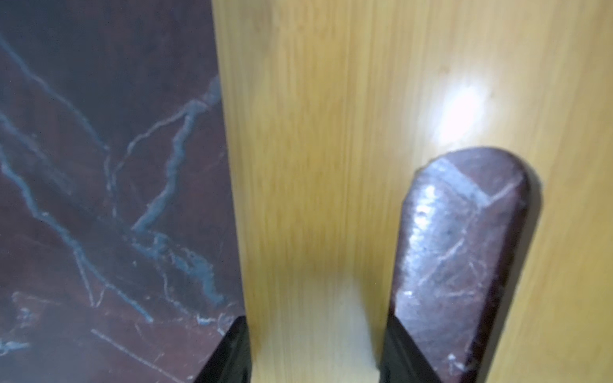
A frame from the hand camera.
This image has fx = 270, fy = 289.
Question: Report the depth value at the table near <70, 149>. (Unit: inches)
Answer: 3.3 inches

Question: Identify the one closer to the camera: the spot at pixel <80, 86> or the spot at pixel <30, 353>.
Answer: the spot at pixel <80, 86>

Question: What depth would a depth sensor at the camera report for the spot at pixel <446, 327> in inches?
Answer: 3.7 inches

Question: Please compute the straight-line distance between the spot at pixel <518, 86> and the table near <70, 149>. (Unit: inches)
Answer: 4.9 inches

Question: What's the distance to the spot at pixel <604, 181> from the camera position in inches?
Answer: 2.6 inches

